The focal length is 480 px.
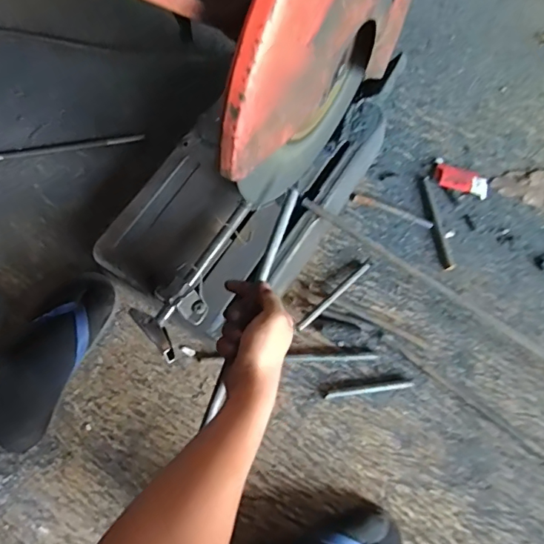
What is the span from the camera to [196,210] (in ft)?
2.313

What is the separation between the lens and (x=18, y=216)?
0.781 m

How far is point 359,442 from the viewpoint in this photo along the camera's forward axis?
64.8cm

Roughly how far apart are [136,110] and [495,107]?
2.052 ft

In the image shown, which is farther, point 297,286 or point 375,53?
point 297,286

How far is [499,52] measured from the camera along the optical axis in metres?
0.878

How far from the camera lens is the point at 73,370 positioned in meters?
0.662

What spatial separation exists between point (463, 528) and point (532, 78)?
0.751 meters

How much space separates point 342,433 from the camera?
2.138 feet

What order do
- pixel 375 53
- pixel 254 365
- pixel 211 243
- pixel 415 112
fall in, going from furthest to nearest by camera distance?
pixel 415 112
pixel 211 243
pixel 375 53
pixel 254 365

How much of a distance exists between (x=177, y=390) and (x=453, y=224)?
0.494 m

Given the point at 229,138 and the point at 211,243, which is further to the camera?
the point at 211,243

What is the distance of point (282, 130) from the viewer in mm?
403

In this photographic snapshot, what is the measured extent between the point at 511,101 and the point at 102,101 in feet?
2.355

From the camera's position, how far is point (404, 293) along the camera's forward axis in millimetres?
718

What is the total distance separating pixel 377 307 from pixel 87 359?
1.423 feet

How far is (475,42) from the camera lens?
0.885 m

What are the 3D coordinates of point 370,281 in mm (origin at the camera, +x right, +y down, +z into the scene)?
(151, 14, 728)

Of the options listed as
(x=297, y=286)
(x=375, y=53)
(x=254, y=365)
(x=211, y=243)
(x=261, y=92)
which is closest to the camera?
(x=261, y=92)

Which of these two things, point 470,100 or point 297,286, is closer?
point 297,286

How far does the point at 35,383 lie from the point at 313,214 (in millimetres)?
439

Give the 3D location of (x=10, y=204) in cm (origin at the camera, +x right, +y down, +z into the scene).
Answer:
(-43.2, -11.2, 78.4)

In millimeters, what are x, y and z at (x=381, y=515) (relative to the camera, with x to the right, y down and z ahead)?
(137, 306, 598)
